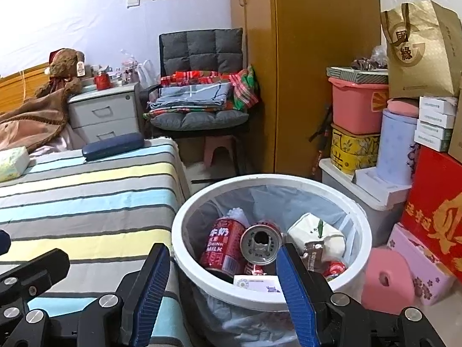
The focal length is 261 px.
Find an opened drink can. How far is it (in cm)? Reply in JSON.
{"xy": [260, 244], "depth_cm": 28.7}
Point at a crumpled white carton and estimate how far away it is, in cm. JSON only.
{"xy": [316, 233], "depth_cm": 33.4}
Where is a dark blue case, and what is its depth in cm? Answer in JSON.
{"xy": [112, 146], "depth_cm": 52.9}
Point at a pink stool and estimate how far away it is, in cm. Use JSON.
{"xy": [387, 281], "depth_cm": 57.3}
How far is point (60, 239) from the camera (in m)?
0.287
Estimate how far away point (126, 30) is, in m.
1.390
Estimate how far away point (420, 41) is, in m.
0.505
